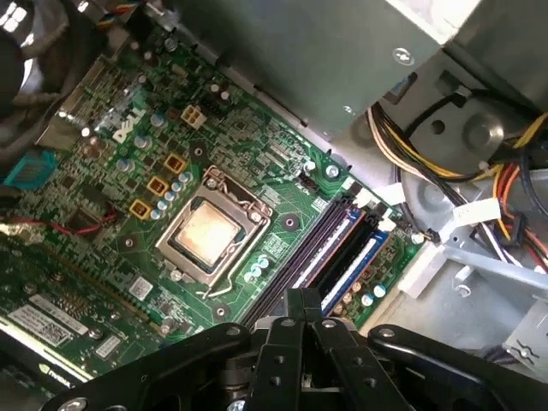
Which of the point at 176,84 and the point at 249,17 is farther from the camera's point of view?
the point at 176,84

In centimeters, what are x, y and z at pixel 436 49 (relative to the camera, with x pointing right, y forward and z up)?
(3.9, 8.1, 3.9)

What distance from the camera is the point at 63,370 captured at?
15.2 centimetres

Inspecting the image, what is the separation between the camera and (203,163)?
0.718 feet

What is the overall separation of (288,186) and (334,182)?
0.030 metres

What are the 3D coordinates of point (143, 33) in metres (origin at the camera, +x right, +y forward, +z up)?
(-0.081, 0.207, 0.108)

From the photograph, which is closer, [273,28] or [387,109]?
[273,28]

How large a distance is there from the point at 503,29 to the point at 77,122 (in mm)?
257

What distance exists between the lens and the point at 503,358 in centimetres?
22.1

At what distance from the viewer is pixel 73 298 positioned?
0.187m

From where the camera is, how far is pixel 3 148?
0.156 m

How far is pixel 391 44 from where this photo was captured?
91mm

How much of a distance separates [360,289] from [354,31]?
165 mm

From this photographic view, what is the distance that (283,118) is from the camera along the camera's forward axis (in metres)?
0.223

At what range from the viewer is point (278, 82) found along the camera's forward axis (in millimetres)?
188

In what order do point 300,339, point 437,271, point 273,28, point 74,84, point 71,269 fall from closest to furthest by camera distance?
point 300,339 < point 273,28 < point 74,84 < point 71,269 < point 437,271

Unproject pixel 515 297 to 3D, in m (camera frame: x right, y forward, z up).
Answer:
(0.163, 0.226, -0.060)

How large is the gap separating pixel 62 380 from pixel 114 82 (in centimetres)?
17.2

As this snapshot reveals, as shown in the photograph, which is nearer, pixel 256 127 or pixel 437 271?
pixel 256 127

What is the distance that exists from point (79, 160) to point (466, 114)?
0.262 m

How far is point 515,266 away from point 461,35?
0.145m

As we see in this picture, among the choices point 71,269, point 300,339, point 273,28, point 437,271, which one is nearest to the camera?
point 300,339

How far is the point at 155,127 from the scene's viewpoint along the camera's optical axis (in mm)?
217
